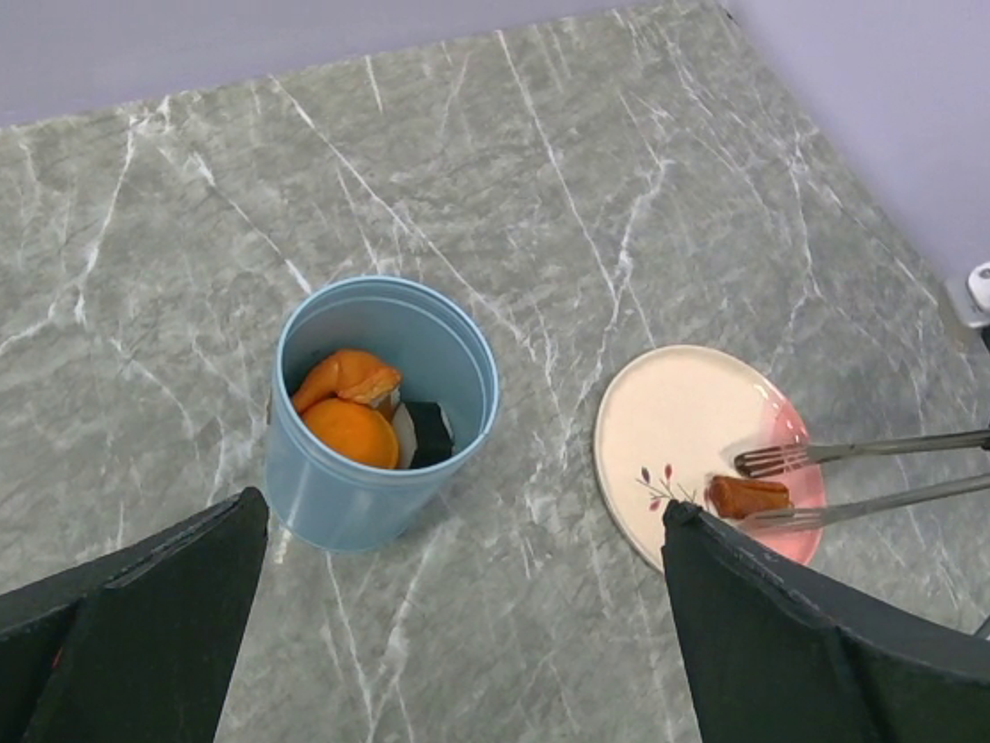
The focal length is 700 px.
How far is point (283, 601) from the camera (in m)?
0.42
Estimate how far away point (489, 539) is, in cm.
47.8
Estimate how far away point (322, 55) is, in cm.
58.6
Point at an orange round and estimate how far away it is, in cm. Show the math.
Pixel: (359, 434)
Edge pixels: (310, 408), (397, 452)
Span in the image = √((397 − 310)² + (452 − 408)²) = 97 px
Actual span ≈ 5.2 cm
Distance from the camera = focal length × actual span / span in the image = 700 × 5.2 / 97 = 37.5 cm
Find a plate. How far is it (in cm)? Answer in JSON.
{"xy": [683, 409], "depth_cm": 56.4}
